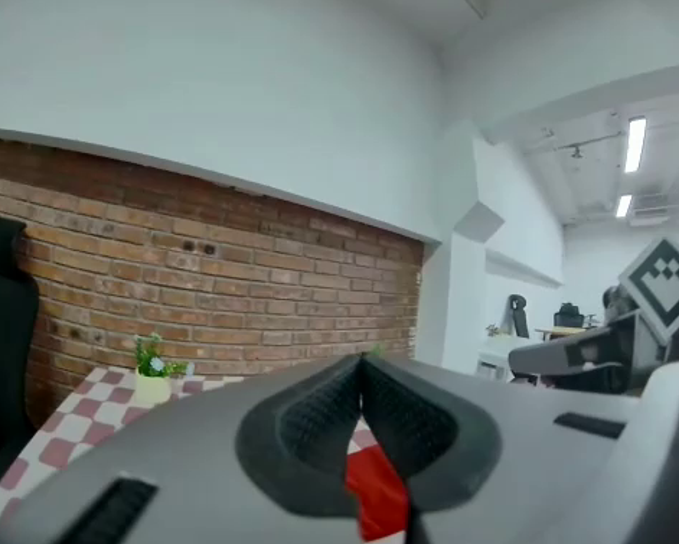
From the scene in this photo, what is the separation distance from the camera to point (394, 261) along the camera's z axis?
1.117 meters

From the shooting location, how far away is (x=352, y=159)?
808mm

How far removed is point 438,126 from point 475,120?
233 millimetres

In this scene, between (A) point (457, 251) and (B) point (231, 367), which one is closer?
(B) point (231, 367)

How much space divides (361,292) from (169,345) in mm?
790

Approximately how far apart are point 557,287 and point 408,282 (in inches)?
194.78

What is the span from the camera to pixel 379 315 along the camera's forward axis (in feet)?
3.517

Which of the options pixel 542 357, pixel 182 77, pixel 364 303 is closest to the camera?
pixel 542 357

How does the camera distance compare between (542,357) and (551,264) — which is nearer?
(542,357)

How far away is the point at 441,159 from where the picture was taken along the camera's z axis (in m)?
1.114

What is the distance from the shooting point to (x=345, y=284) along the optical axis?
0.970 m

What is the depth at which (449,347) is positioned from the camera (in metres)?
1.062

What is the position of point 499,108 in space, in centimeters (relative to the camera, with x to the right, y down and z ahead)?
(91.8, -93.2, 86.3)

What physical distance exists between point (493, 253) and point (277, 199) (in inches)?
63.24

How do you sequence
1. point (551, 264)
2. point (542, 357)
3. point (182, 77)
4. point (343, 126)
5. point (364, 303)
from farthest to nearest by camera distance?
1. point (551, 264)
2. point (364, 303)
3. point (343, 126)
4. point (182, 77)
5. point (542, 357)

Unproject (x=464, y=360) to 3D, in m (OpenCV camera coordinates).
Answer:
(0.732, 0.540, 1.145)

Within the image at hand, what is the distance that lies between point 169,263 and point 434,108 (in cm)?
164.0

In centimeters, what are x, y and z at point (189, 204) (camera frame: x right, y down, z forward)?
(-51.8, -22.1, 65.3)

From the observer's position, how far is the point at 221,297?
0.724m

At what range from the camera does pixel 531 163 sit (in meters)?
2.250

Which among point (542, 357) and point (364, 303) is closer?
point (542, 357)

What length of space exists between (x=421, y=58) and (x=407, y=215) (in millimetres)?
1280

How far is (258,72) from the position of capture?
59.1 centimetres
